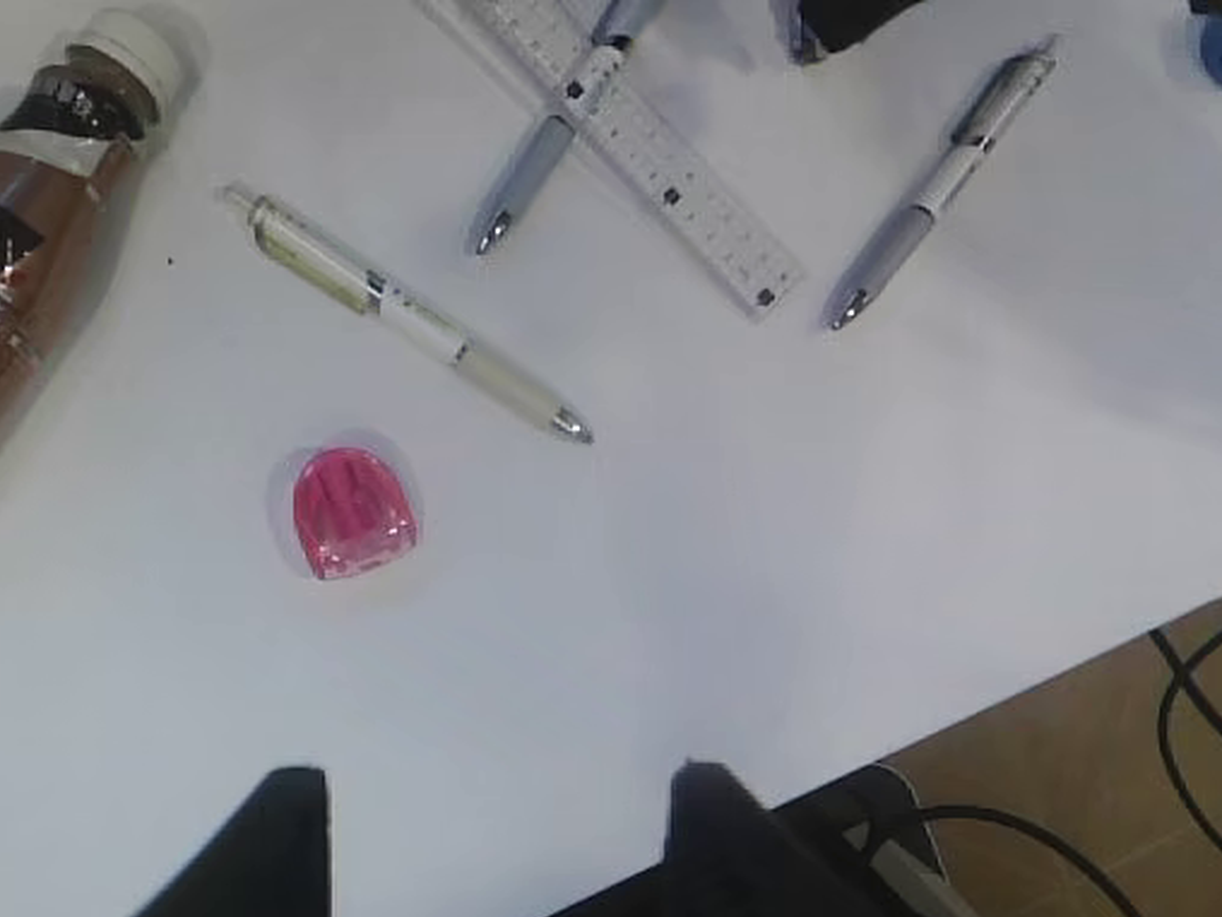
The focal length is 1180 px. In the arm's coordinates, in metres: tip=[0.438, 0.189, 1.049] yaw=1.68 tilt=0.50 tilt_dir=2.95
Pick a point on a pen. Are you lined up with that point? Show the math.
Pen: at (301, 246)
Spot straight below the gripper: (356, 721)
Offset right in the picture ≈ -0.021 m
Offset up in the picture ≈ 0.158 m
Picture right, in the arm's axes = (cos(yaw), sin(yaw)) = (cos(1.68), sin(1.68)) = (-0.109, 0.994)
Picture up, in the arm's axes = (-sin(yaw), cos(yaw)) = (-0.994, -0.109)
Move = offset right × picture right + offset up × picture up = -0.021 × (-0.109, 0.994) + 0.158 × (-0.994, -0.109) = (-0.155, -0.038) m
Goal = tip + move = (0.438, 0.189) + (-0.155, -0.038) = (0.283, 0.151) m
Length of the move = √((-0.155)² + (-0.038)²) = 0.160 m
Lined up (within 0.02 m)? 0.160 ≥ 0.02, so no
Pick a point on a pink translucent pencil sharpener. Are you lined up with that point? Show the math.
Pink translucent pencil sharpener: at (357, 523)
Spot straight below the gripper: (356, 721)
Offset right in the picture ≈ -0.002 m
Offset up in the picture ≈ 0.065 m
Picture right, in the arm's axes = (cos(yaw), sin(yaw)) = (cos(1.68), sin(1.68)) = (-0.109, 0.994)
Picture up, in the arm's axes = (-sin(yaw), cos(yaw)) = (-0.994, -0.109)
Move = offset right × picture right + offset up × picture up = -0.002 × (-0.109, 0.994) + 0.065 × (-0.994, -0.109) = (-0.064, -0.009) m
Goal = tip + move = (0.438, 0.189) + (-0.064, -0.009) = (0.374, 0.180) m
Length of the move = √((-0.064)² + (-0.009)²) = 0.065 m
Lined up (within 0.02 m)? 0.065 ≥ 0.02, so no
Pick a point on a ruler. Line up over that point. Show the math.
Ruler: at (542, 37)
Spot straight below the gripper: (356, 721)
Offset right in the picture ≈ 0.062 m
Offset up in the picture ≈ 0.241 m
Picture right, in the arm's axes = (cos(yaw), sin(yaw)) = (cos(1.68), sin(1.68)) = (-0.109, 0.994)
Picture up, in the arm's axes = (-sin(yaw), cos(yaw)) = (-0.994, -0.109)
Move = offset right × picture right + offset up × picture up = 0.062 × (-0.109, 0.994) + 0.241 × (-0.994, -0.109) = (-0.246, 0.035) m
Goal = tip + move = (0.438, 0.189) + (-0.246, 0.035) = (0.192, 0.224) m
Length of the move = √((-0.246)² + 0.035²) = 0.248 m
Lined up before moving (within 0.02 m)? 0.248 ≥ 0.02, so no
